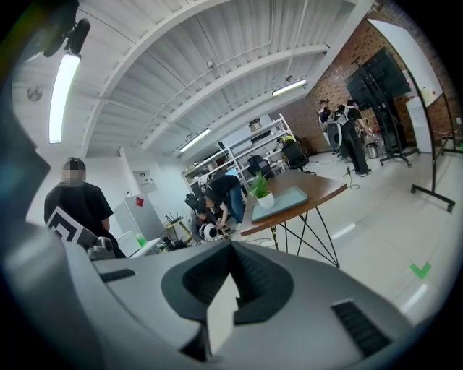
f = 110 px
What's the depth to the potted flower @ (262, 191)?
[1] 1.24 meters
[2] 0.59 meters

[2] 0.59 meters

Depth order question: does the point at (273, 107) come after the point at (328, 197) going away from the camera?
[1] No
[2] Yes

[2] Yes

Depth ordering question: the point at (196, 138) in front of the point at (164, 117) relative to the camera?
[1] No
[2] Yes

[1] No

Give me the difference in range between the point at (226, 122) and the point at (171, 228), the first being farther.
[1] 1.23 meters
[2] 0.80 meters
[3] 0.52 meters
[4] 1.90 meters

[1] 1.23 meters

